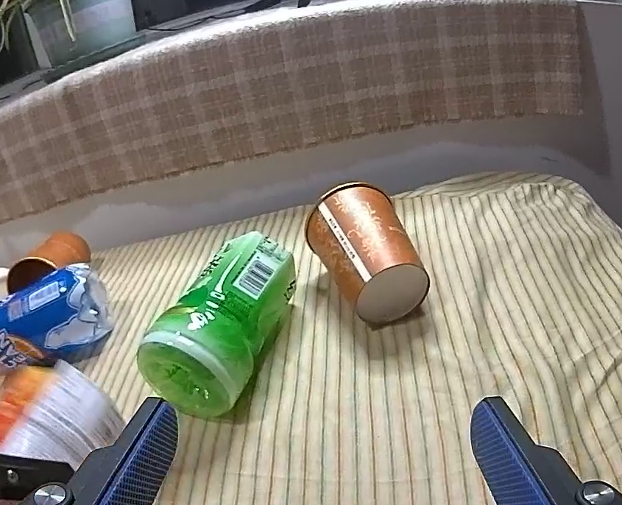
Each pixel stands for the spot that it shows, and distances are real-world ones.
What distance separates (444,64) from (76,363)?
414 millimetres

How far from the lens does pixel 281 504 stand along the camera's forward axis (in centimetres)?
20.1

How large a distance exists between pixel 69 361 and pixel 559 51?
20.69 inches

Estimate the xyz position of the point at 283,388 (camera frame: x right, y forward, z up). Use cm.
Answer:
(-1.7, 26.6, -8.2)

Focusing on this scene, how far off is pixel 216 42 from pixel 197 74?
0.035m

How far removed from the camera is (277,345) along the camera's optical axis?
29.9 centimetres

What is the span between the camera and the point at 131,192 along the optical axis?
0.461m

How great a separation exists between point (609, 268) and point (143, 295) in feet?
1.268

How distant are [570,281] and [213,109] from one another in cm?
34.1

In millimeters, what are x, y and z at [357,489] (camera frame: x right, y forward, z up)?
(22, 201, -116)

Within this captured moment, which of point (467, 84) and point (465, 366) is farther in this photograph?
point (467, 84)

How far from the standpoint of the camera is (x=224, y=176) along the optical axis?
455 millimetres

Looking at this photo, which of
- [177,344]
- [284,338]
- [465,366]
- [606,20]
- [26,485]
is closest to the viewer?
[26,485]

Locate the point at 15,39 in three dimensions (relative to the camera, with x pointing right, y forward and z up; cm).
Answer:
(-77.8, 90.9, 57.3)

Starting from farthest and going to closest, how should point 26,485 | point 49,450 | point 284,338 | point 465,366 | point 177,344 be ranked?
point 284,338 > point 465,366 > point 177,344 > point 49,450 > point 26,485

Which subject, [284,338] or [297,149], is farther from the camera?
[297,149]

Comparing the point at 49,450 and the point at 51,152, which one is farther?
the point at 51,152

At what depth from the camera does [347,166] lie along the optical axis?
0.451 metres

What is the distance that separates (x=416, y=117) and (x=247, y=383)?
0.293m

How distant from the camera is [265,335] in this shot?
11.13 inches

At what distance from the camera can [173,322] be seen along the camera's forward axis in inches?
9.29

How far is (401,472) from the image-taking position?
8.02 inches

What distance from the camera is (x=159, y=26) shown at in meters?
1.048
